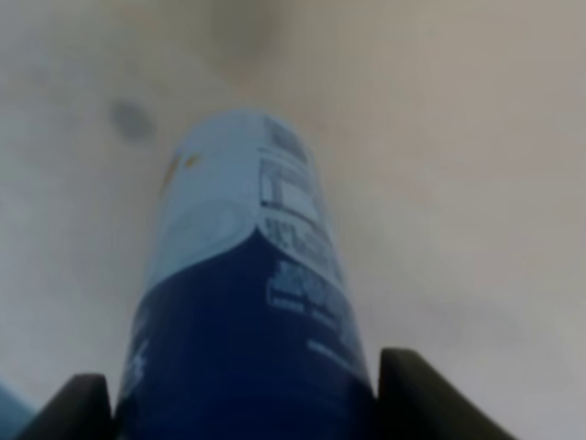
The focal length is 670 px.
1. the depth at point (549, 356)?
34 cm.
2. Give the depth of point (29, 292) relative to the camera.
41 cm.
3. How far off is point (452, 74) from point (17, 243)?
27 cm.
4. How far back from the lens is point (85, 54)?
38 cm.
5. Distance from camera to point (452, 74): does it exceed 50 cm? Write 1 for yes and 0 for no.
0
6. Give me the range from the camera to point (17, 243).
41 cm.
